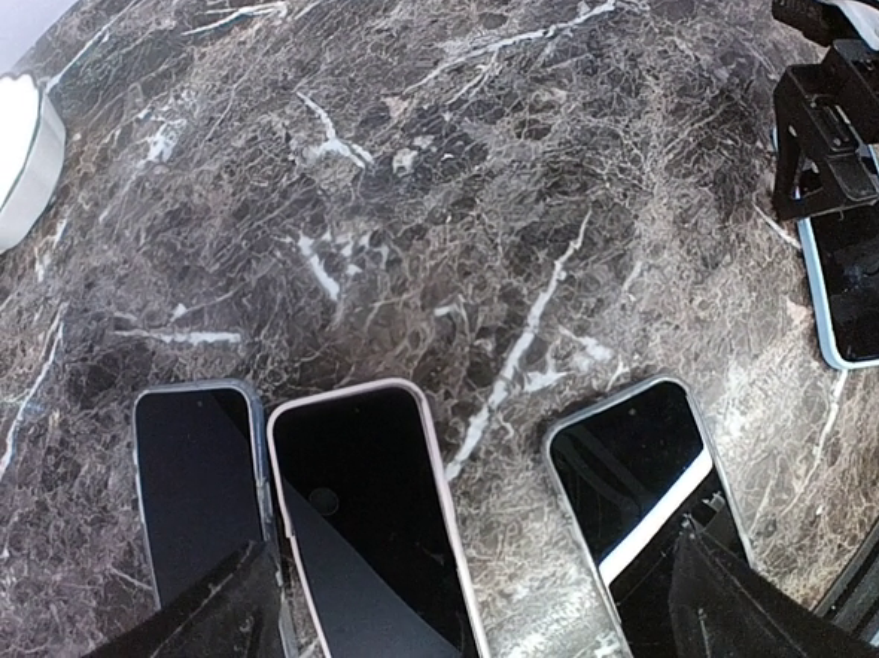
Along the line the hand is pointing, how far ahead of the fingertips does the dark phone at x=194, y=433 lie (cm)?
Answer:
10.9 cm
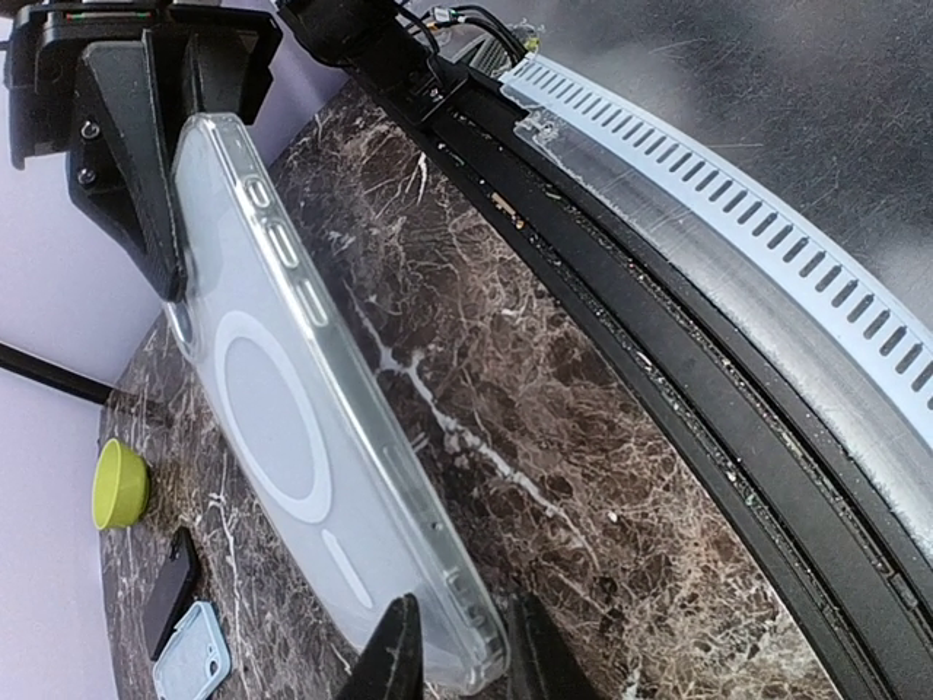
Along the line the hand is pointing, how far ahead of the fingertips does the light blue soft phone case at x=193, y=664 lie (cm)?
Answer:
14.2 cm
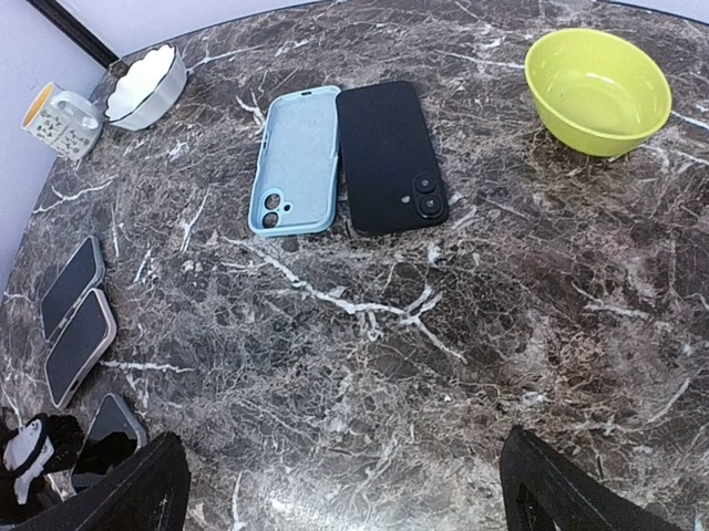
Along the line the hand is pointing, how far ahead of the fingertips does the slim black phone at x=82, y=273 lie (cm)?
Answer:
28.1 cm
